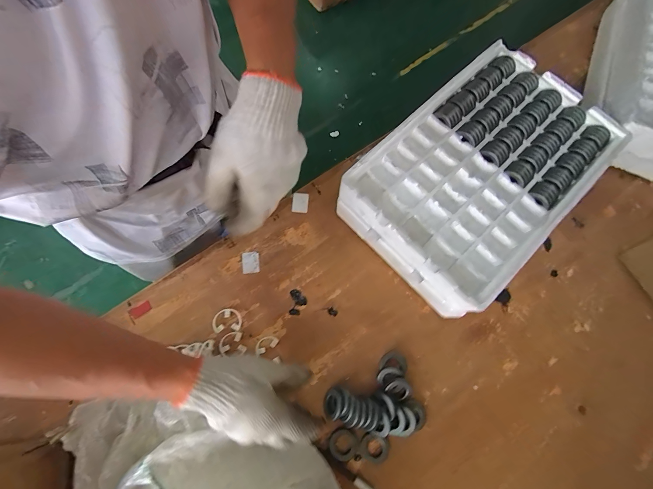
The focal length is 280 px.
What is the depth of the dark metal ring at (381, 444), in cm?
44.0
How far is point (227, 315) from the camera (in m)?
0.487
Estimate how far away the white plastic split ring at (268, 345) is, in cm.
48.1
